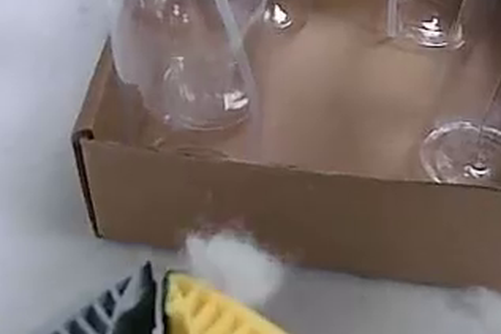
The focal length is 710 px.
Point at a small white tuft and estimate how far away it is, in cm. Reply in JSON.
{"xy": [231, 265], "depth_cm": 21.8}
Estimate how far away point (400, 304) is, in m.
0.218
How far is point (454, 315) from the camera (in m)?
0.215
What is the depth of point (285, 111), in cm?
27.0
